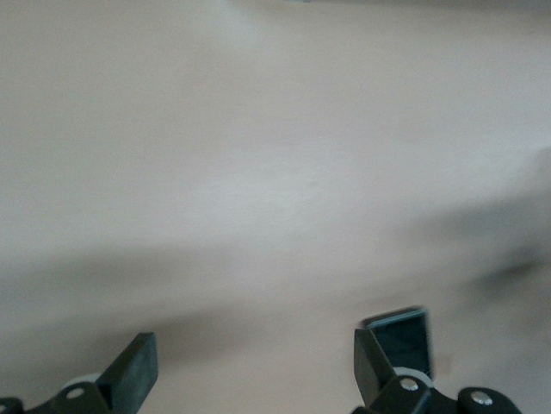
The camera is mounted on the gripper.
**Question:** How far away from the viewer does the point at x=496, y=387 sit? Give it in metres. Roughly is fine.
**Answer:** 0.40 m.

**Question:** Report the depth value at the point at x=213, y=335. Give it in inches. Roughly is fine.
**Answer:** 12 in.

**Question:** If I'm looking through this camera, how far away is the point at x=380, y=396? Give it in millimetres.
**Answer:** 99 mm.

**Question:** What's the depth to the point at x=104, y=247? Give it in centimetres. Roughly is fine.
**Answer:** 28 cm.

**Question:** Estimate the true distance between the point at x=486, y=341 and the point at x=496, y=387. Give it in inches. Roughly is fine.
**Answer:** 2 in.

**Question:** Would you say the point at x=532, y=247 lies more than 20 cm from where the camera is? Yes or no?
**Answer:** Yes.

